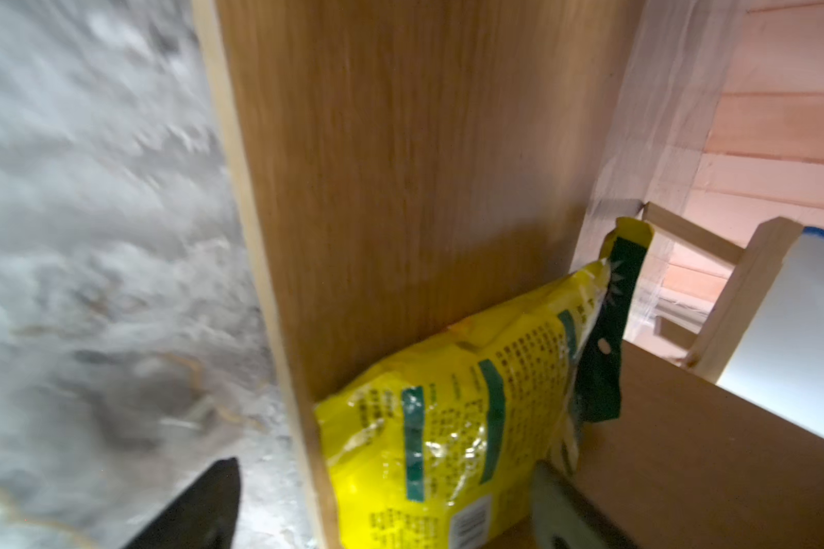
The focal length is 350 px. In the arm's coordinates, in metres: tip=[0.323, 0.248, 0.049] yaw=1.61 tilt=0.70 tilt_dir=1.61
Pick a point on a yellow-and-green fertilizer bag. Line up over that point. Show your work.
Yellow-and-green fertilizer bag: pixel (440, 429)
Where the gripper would land: (381, 470)
Offset right in the image ≈ 0.015 m
Offset up in the image ≈ 0.009 m
Image right, in the arm's axes = (cos(yaw), sin(yaw)) = (cos(1.61), sin(1.61)) = (-0.039, 0.999)
Image up, in the arm's axes = (-sin(yaw), cos(yaw)) = (-0.999, -0.039)
Move = offset right × image right + offset up × image up = 0.015 × (-0.039, 0.999) + 0.009 × (-0.999, -0.039) = (-0.010, 0.015) m
New position = tip + move = (0.323, 0.248) + (-0.010, 0.015) = (0.313, 0.263) m
Distance to move = √((-0.010)² + 0.015²) = 0.018 m
Lined up before moving (within 0.02 m)? 0.018 < 0.02, so yes
